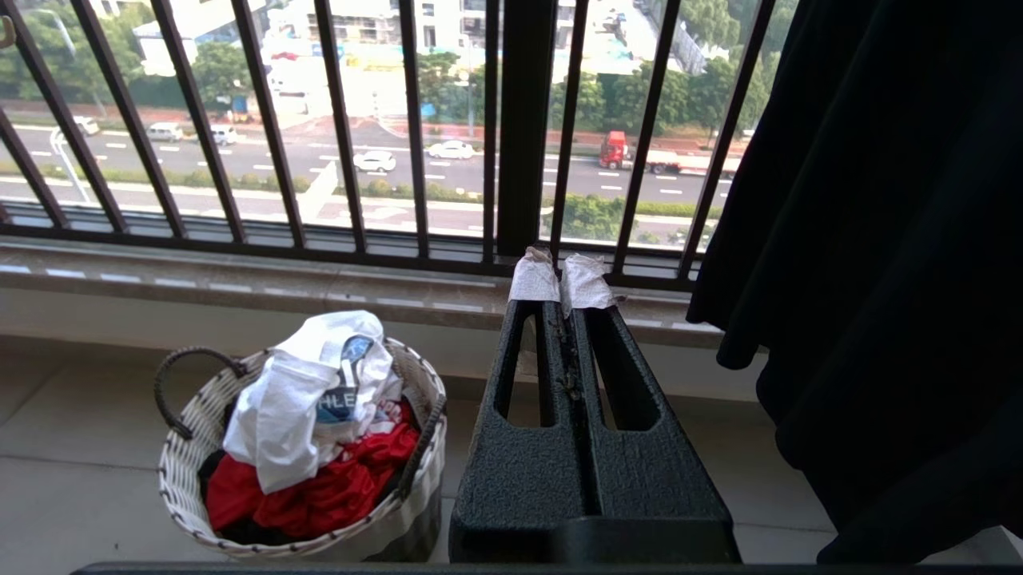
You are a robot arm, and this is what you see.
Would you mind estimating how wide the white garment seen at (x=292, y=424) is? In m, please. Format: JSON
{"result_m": 0.148}

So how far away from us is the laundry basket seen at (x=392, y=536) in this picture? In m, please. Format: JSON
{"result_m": 0.690}

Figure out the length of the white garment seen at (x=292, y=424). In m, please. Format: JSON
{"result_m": 0.236}

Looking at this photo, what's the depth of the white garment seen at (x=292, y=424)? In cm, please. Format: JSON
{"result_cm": 58.6}

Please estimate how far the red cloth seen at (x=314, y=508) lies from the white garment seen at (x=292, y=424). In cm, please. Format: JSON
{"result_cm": 11.3}

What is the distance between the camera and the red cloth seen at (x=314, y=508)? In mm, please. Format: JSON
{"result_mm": 617}

